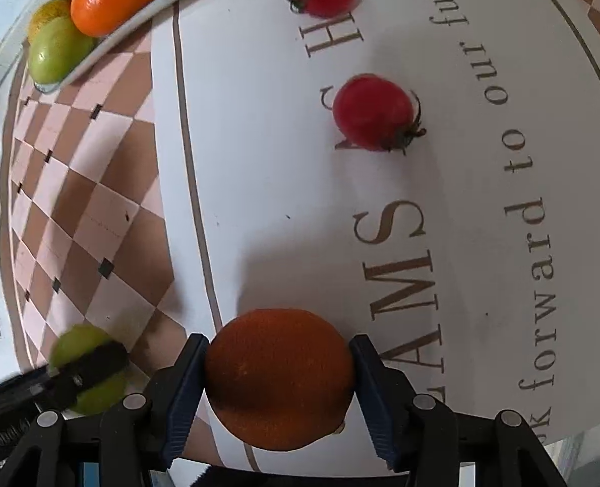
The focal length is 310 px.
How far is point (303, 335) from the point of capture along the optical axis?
9.1 centimetres

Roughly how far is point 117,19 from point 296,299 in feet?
0.66

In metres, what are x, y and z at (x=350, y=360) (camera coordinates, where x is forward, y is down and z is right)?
(0.097, 0.038, 0.017)

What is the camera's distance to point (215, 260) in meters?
0.15

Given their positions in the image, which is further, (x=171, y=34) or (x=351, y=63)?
(x=171, y=34)

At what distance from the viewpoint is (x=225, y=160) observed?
146 mm

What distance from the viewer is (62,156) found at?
7.83 inches

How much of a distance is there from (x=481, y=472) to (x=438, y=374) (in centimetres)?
6.2

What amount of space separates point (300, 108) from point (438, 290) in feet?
0.32

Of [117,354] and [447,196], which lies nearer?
[447,196]

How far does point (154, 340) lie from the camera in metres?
0.16

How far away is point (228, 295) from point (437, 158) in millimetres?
113

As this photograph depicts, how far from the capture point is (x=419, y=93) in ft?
0.38

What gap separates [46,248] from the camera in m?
0.21

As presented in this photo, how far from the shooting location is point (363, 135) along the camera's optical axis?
0.350ft

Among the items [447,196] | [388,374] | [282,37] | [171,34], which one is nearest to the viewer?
[388,374]

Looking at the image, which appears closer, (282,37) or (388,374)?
(388,374)

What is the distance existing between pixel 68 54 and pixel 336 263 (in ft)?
0.77

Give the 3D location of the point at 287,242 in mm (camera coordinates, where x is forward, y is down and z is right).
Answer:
(136, 0, -6)

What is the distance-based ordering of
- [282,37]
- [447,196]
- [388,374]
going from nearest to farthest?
[388,374] < [447,196] < [282,37]

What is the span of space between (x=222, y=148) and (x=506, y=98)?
137mm

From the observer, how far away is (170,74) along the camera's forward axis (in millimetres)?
159

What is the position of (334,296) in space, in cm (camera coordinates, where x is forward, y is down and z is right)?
(13.0, 2.2, 1.4)
